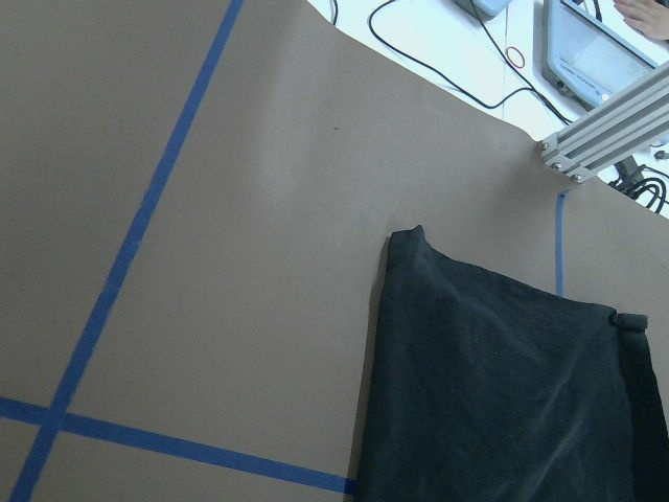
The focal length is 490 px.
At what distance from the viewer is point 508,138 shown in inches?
21.56

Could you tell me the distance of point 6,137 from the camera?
31.4 centimetres

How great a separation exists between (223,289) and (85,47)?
0.207 meters

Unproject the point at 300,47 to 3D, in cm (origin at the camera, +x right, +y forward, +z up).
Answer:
(-3.2, 45.4, 19.3)

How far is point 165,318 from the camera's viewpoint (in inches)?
12.59

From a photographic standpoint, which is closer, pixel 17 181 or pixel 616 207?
pixel 17 181

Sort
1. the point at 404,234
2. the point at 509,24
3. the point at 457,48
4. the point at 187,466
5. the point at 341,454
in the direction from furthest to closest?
the point at 509,24
the point at 457,48
the point at 404,234
the point at 341,454
the point at 187,466

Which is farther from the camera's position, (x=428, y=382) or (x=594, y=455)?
(x=594, y=455)

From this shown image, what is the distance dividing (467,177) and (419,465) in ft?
0.930

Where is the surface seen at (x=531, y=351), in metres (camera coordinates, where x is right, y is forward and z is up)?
(0.183, 0.453, -0.091)

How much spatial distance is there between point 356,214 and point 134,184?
0.179 metres

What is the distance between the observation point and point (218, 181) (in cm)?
37.1

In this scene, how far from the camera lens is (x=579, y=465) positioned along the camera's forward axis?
428mm

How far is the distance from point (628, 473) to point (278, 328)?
368mm

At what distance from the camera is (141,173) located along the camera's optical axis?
34.6 cm

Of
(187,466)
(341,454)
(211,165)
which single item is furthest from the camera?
(211,165)

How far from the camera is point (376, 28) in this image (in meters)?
0.678

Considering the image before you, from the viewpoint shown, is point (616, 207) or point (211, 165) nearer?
point (211, 165)

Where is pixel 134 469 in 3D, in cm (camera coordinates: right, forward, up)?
(-11.7, 28.4, -12.6)

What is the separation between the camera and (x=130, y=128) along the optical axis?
1.160 ft

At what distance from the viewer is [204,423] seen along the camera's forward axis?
1.014 ft

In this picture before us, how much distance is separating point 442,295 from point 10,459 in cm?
31.4

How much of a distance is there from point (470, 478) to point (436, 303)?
0.445ft
